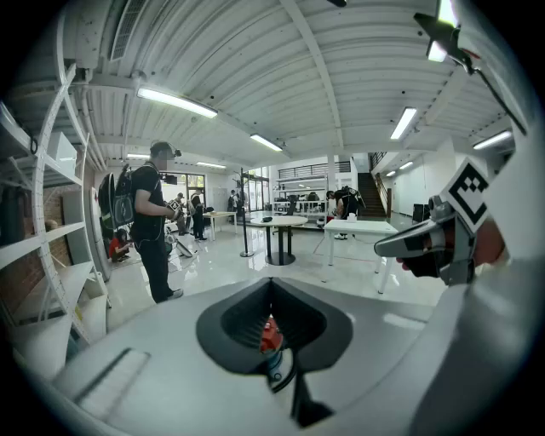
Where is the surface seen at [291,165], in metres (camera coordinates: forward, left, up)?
(5.653, -0.920, 2.535)

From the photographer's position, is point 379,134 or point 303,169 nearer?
point 379,134

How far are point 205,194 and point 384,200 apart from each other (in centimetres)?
820.7

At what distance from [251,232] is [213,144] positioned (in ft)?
9.733

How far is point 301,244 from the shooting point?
2915 mm

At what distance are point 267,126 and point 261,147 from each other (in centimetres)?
121.3

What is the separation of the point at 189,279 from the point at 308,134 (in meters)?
3.699

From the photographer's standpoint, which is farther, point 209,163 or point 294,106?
point 209,163

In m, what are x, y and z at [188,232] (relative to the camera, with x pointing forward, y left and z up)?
(3.810, 2.752, -0.397)

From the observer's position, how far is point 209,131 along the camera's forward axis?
8.138 feet

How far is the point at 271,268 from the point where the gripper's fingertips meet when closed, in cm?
194.4

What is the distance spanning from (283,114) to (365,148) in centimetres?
281.4

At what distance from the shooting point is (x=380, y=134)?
2.376m

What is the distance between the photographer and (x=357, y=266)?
1.734 metres

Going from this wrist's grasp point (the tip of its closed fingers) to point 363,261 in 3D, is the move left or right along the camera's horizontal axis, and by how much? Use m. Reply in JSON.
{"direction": "right", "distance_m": 1.533}

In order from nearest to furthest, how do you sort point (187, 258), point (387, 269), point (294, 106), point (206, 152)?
point (387, 269) < point (294, 106) < point (187, 258) < point (206, 152)

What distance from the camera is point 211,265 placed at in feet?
6.628

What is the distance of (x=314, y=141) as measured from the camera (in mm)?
3400

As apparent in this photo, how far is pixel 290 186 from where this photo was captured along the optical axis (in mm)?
4741

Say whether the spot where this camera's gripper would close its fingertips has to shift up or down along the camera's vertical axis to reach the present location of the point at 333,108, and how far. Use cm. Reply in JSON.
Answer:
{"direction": "up", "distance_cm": 199.0}

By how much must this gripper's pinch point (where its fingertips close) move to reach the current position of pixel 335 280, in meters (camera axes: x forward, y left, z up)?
(1.373, -0.815, -0.736)

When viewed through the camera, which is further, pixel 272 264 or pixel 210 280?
pixel 272 264

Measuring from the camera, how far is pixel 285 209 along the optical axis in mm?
4530

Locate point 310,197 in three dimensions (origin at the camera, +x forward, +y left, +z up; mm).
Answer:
(3981, -1235, 709)

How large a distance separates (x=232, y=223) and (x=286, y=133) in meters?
4.200

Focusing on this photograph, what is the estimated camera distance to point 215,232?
4.365 m

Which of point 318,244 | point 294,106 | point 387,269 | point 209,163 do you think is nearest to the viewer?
point 387,269
